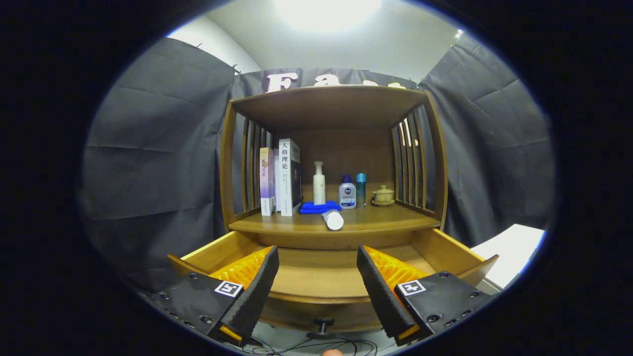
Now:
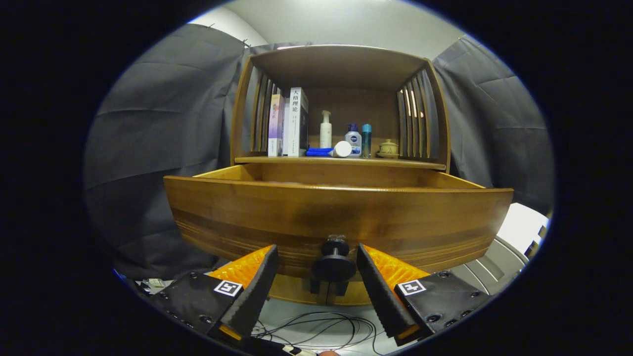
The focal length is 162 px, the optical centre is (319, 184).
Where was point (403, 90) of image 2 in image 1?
[398, 126]
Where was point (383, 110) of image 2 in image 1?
[378, 150]
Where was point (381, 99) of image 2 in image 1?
[375, 139]
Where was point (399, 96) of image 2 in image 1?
[394, 133]
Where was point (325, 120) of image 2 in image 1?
[318, 172]
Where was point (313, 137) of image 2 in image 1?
[307, 186]
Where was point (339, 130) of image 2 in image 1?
[333, 176]
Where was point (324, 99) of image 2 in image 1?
[317, 143]
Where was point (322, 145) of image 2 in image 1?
[316, 200]
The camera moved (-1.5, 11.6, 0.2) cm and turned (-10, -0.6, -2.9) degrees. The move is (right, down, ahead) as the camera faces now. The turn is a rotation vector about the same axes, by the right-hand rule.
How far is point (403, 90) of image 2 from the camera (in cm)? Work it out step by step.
Match in image 1: (398, 126)
Lens distortion: too large to triangulate
Depth ≈ 49.9 cm
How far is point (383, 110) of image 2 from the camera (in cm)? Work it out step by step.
Match in image 1: (378, 150)
Lens distortion: too large to triangulate
Depth ≈ 60.8 cm
